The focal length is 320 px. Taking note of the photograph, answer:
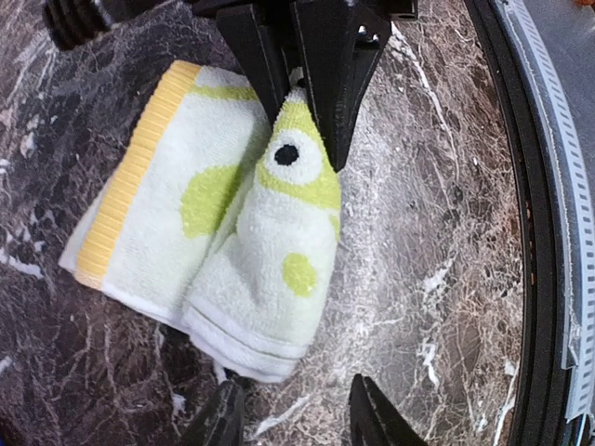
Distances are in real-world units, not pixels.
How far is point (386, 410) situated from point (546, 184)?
0.802 feet

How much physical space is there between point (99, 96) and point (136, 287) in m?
0.12

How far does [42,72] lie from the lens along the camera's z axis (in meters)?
0.15

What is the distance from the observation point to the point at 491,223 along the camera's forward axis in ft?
0.60

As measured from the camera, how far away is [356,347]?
0.501 ft

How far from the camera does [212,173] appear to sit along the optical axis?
134mm

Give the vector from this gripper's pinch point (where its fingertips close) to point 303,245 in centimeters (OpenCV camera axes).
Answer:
(0.2, -4.7, 1.6)

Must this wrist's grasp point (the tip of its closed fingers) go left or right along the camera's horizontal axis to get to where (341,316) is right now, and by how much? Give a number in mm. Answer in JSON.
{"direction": "right", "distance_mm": 24}

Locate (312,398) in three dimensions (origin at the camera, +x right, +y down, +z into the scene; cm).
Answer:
(1.2, 8.7, 14.4)

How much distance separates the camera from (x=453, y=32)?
0.22 m

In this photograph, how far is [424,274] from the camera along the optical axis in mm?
167

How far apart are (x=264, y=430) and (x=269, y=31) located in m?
0.18

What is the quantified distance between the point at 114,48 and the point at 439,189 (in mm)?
225

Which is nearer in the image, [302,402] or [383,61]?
[302,402]

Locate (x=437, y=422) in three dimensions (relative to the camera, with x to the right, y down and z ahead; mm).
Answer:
(88, 118, 151)

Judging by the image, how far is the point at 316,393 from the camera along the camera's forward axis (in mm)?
144

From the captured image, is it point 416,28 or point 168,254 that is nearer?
point 168,254

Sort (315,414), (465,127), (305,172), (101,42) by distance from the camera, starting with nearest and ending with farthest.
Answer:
(305,172) → (315,414) → (101,42) → (465,127)

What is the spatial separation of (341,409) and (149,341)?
0.336 ft

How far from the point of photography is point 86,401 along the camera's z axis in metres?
0.12

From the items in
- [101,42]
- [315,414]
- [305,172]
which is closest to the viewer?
[305,172]

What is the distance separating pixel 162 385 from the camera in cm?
13.2

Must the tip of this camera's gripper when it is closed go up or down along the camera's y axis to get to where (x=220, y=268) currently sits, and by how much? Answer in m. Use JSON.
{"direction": "up", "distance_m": 0.038}

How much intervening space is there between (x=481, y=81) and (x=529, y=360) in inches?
8.66

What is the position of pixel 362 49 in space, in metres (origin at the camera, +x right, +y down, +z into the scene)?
(0.033, -0.079, 0.127)

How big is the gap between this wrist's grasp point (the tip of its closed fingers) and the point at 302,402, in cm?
6.1

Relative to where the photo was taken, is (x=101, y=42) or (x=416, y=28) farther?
(x=416, y=28)
